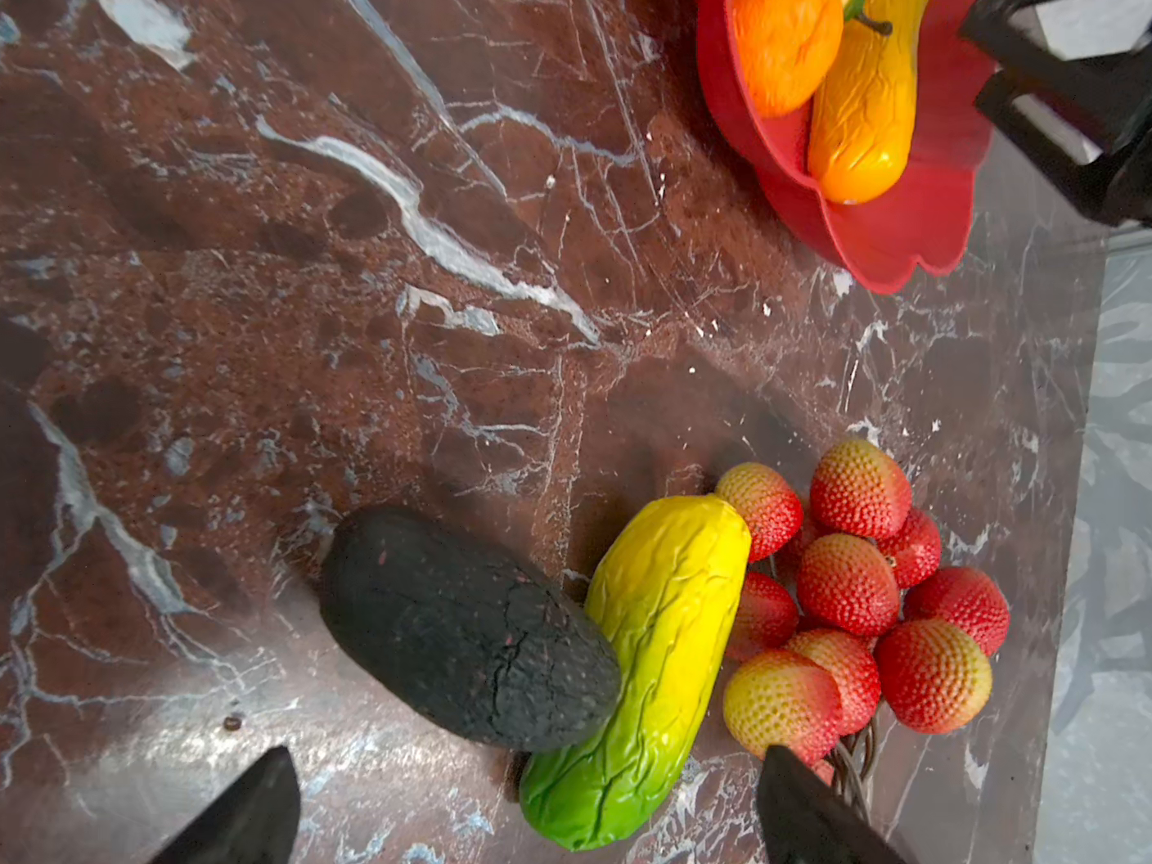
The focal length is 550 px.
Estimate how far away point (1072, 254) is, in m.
0.587
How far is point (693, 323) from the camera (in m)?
0.247
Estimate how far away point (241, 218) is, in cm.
14.5
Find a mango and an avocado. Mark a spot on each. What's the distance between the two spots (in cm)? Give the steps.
Mango: pixel (653, 655), depth: about 17.6 cm
Avocado: pixel (466, 639), depth: about 13.3 cm
Offset in the image plane: about 5.8 cm
Depth offset = 17.6 - 13.3 = 4.3 cm
Distance = sqrt(offset in the image plane^2 + depth offset^2) = sqrt(5.8^2 + 4.3^2) = 7.2 cm
